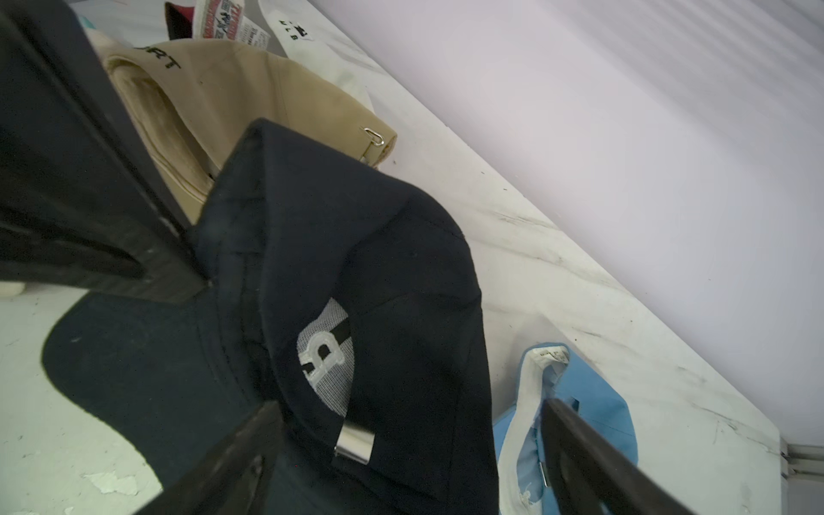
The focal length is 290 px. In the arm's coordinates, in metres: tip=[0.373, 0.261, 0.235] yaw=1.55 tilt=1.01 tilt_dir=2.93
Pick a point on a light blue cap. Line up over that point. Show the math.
Light blue cap: pixel (597, 414)
Spot straight below the gripper: (363, 420)
Error right in the image ≈ 0.278 m
Error up in the image ≈ 0.011 m
Image right, in the arm's axes = (cos(yaw), sin(yaw)) = (cos(1.55), sin(1.55)) = (0.021, 1.000)
Image up, in the arm's axes = (-sin(yaw), cos(yaw)) = (-1.000, 0.021)
Move = error right × image right + error up × image up = 0.278 × (0.021, 1.000) + 0.011 × (-1.000, 0.021) = (-0.005, 0.278) m
Target = tip + move = (0.373, 0.261) + (-0.005, 0.278) = (0.368, 0.539) m
Distance to move = √((-0.005)² + 0.278²) = 0.278 m
Lined up to begin with (within 0.02 m)? 0.278 ≥ 0.02, so no
